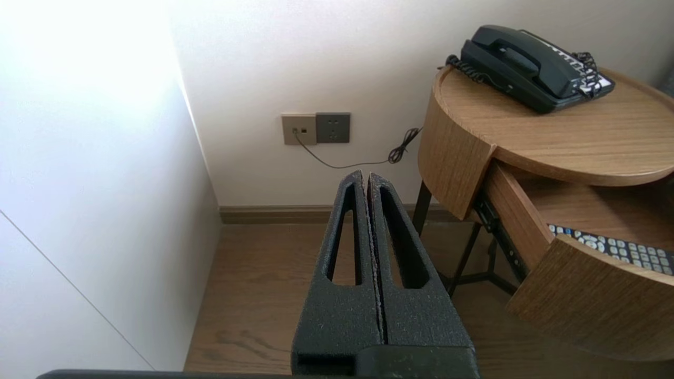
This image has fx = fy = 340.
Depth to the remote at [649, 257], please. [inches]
Around 16.0 inches
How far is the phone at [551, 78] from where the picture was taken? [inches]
Around 20.6 inches
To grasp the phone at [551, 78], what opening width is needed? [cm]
Around 10.5 centimetres
